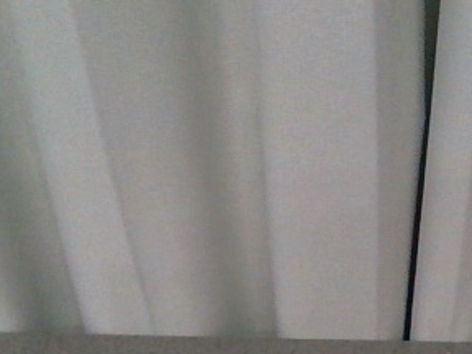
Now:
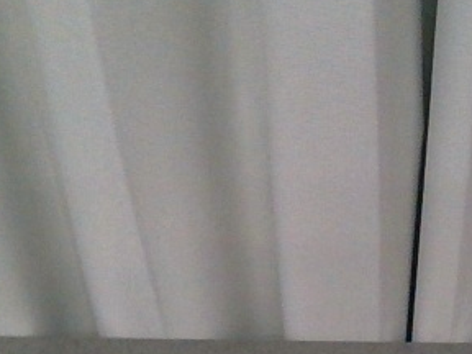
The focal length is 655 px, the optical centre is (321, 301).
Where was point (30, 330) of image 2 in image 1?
[12, 325]
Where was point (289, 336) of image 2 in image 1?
[282, 334]
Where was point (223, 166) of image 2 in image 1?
[213, 156]
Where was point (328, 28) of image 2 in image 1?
[325, 12]
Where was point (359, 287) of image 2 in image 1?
[356, 284]
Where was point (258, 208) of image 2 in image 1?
[250, 201]
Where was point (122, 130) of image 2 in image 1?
[105, 118]
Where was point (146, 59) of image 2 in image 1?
[131, 43]
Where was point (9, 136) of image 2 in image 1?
out of view
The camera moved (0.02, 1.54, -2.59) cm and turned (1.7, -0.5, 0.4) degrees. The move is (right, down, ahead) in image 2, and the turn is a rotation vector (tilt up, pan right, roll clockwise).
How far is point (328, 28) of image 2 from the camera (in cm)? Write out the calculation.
Match in image 1: (325, 12)
Lens distortion: small
Without the rotation = (325, 12) rotated by (-1.7, 0.5, -0.4) degrees = (329, 35)
Disparity in y = 35 - 28 = 7 px, too small to triangulate
Estimated depth ≈ 49.0 cm
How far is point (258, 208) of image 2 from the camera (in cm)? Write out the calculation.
Match in image 1: (250, 201)
Lens distortion: small
Without the rotation = (250, 201) rotated by (-1.7, 0.5, -0.4) degrees = (255, 221)
Disparity in y = 221 - 208 = 13 px
Pixels from centre = 221 - 301 = -80 px
Depth = (focal length * move down - pixels from centre * move ahead) / disparity = (655 * 1.54 - (-80) * (-2.59)) / 13 = (1008.7 - 207.2) / 13 = 801.5 / 13 = 61.7 cm
